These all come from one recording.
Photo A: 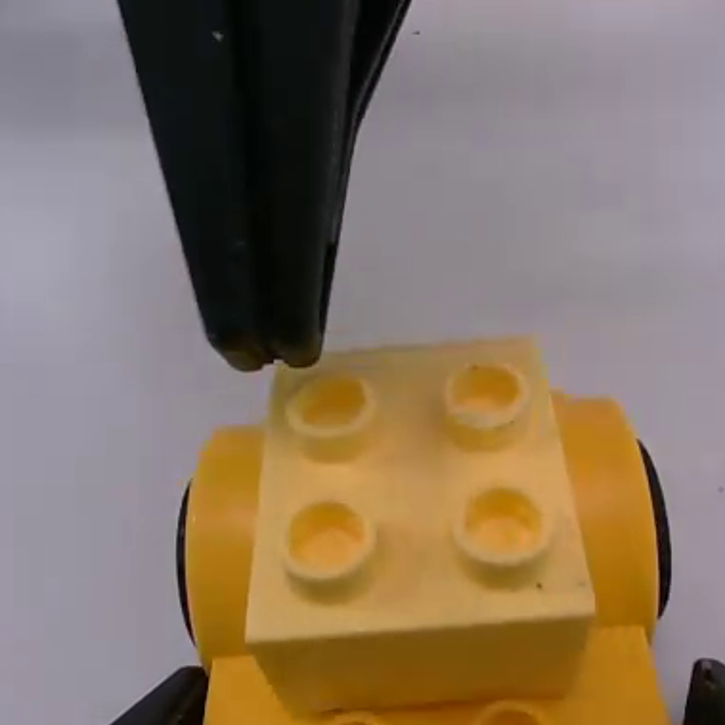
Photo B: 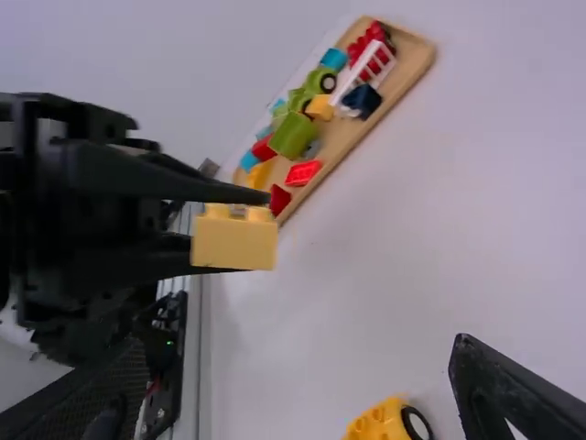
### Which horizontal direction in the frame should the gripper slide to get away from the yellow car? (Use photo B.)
left

